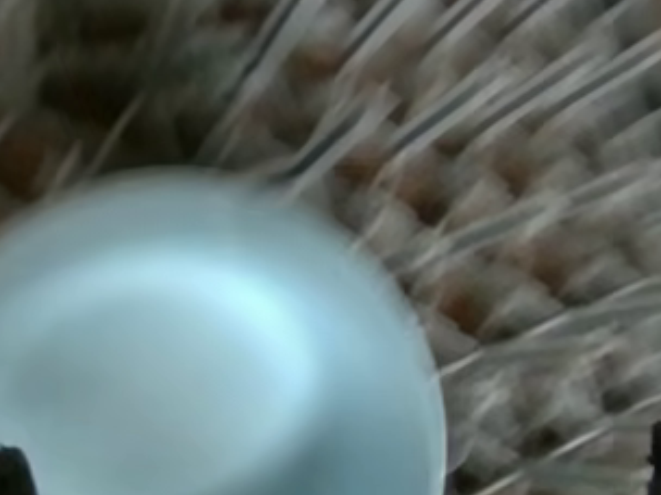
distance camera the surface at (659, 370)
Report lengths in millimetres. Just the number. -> 349
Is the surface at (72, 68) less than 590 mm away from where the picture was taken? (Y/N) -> Y
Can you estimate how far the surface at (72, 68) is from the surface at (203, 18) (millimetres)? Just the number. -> 59
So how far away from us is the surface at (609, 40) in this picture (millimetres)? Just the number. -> 382
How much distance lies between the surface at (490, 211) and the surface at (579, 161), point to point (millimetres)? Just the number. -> 63
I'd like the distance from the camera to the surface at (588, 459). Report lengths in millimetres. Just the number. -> 323
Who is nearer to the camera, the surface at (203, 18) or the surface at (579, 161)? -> surface at (203, 18)
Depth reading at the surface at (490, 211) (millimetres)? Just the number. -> 336
